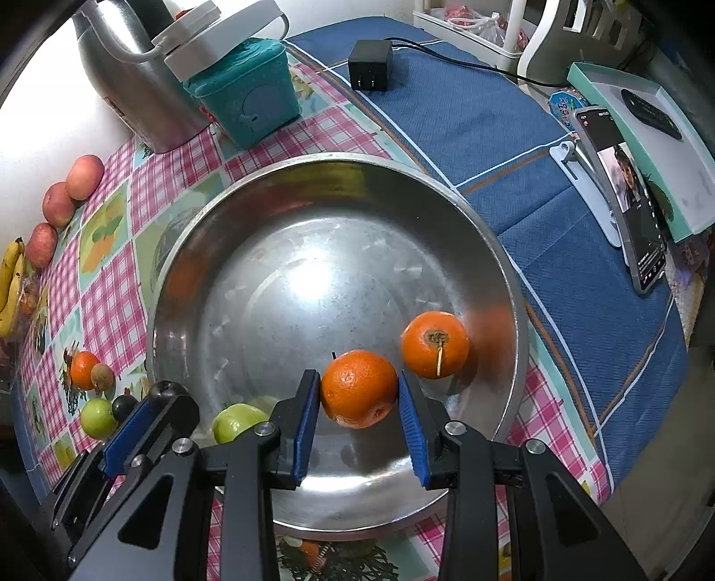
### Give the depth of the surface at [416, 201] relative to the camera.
0.156 m

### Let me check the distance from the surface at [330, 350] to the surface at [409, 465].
0.087 m

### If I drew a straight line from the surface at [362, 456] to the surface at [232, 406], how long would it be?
0.084 m

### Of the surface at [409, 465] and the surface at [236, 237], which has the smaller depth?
The surface at [409, 465]

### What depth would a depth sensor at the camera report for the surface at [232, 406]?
0.142 m

